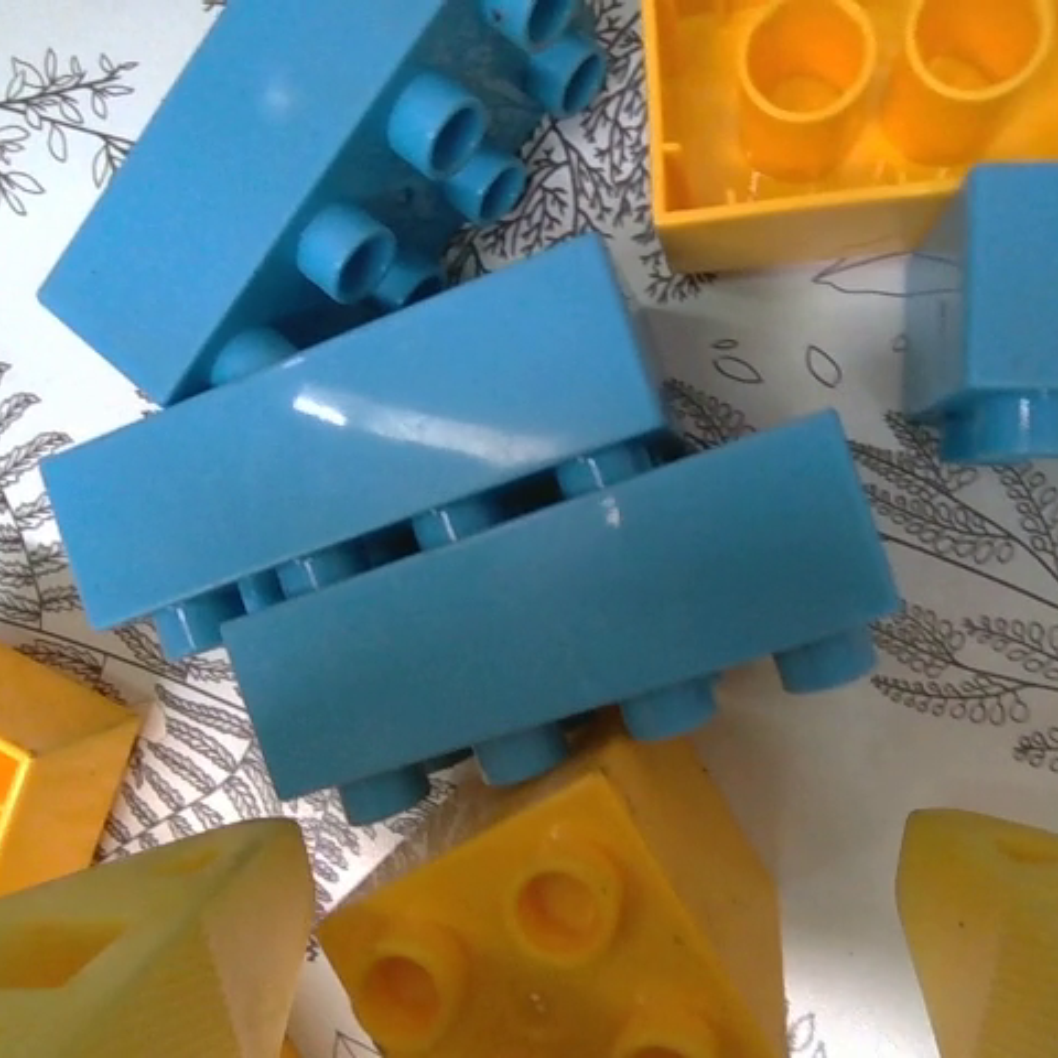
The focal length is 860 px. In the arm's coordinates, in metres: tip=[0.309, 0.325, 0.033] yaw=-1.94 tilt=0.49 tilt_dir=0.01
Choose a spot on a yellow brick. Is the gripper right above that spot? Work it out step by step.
Yellow brick: pixel (567, 915)
Spot straight below the gripper: (605, 856)
Error right in the image ≈ 0.000 m
Error up in the image ≈ 0.002 m
Image right, in the arm's axes = (cos(yaw), sin(yaw)) = (cos(-1.94), sin(-1.94)) = (-0.361, -0.933)
Image up, in the arm's axes = (-sin(yaw), cos(yaw)) = (0.933, -0.361)
Move = error right × image right + error up × image up = 0.000 × (-0.361, -0.933) + 0.002 × (0.933, -0.361) = (0.002, -0.001) m
New position = tip + move = (0.309, 0.325) + (0.002, -0.001) = (0.311, 0.324) m
Distance to move = √(0.002² + (-0.001)²) = 0.002 m
Lined up (within 0.02 m)? 0.002 < 0.02, so yes
